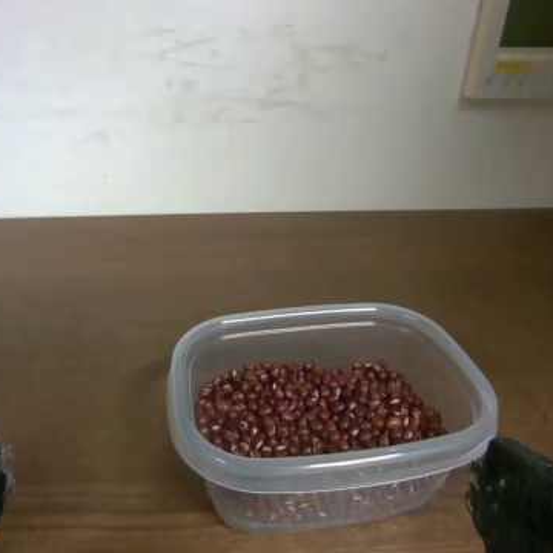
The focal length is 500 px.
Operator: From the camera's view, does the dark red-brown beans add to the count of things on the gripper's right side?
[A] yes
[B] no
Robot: [A]
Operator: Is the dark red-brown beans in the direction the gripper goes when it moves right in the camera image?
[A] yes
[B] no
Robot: [A]
